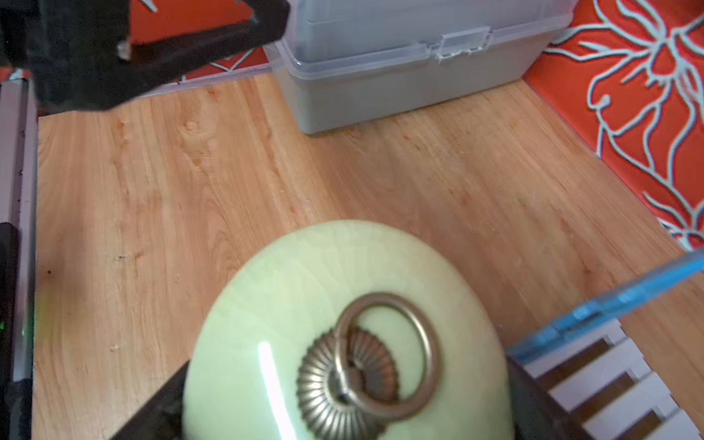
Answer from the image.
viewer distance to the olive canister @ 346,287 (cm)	8
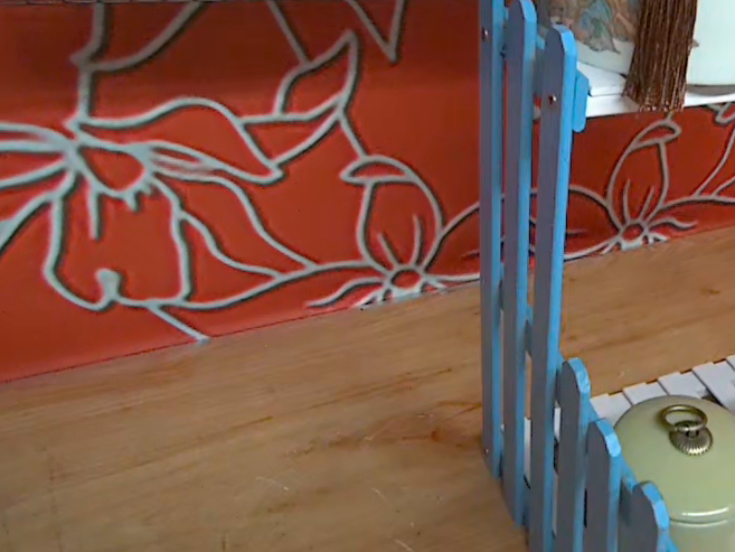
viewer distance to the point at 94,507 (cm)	52
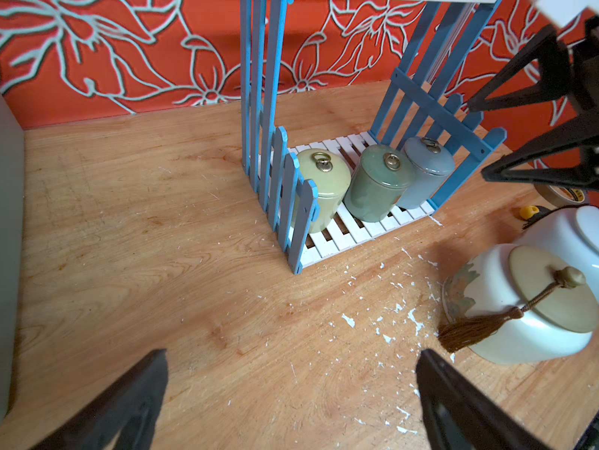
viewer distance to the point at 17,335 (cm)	26
